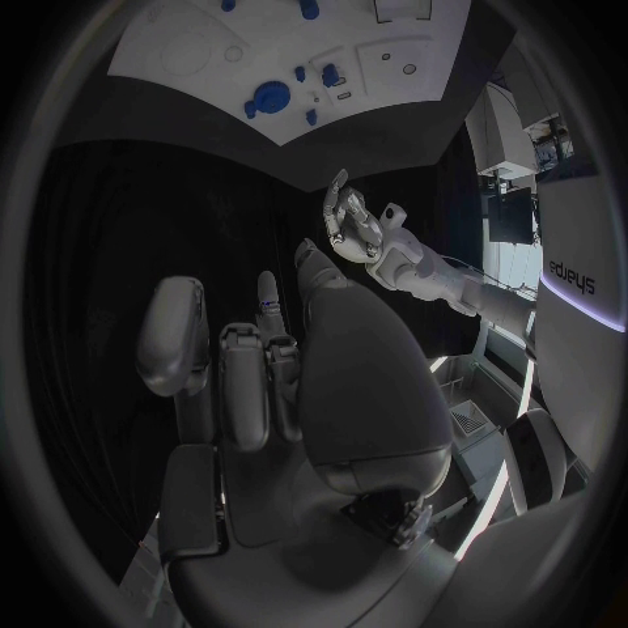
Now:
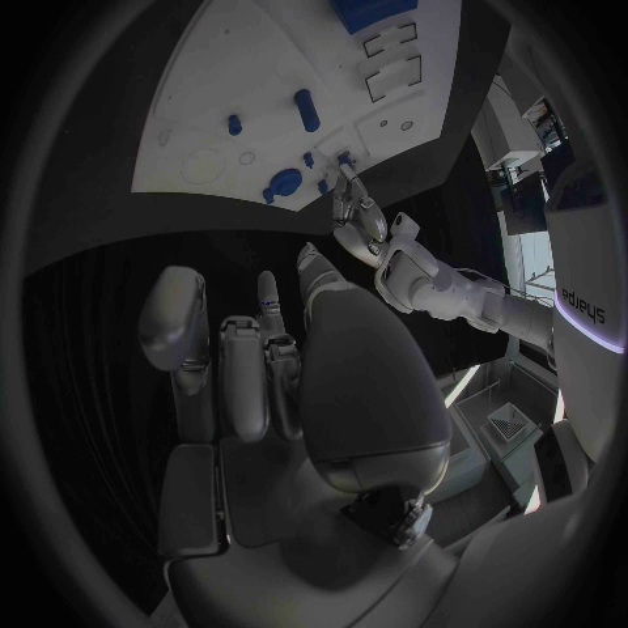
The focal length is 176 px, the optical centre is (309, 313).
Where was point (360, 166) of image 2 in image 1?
[355, 105]
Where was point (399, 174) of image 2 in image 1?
[394, 133]
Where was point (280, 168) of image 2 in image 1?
[268, 77]
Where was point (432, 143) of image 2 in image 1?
[431, 106]
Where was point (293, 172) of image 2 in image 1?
[281, 86]
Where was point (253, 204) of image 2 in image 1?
[232, 120]
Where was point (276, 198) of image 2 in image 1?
[258, 115]
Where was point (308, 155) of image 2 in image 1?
[300, 69]
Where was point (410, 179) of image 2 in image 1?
[403, 144]
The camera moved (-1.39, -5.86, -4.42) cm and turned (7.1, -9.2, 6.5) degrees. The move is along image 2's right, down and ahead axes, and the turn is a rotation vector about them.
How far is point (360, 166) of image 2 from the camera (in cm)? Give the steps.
Same point in image 1: (355, 105)
Lens distortion: too large to triangulate
Estimated depth ≈ 31.9 cm
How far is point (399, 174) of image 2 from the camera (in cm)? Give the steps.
Same point in image 1: (394, 133)
Lens distortion: too large to triangulate
Estimated depth ≈ 39.7 cm
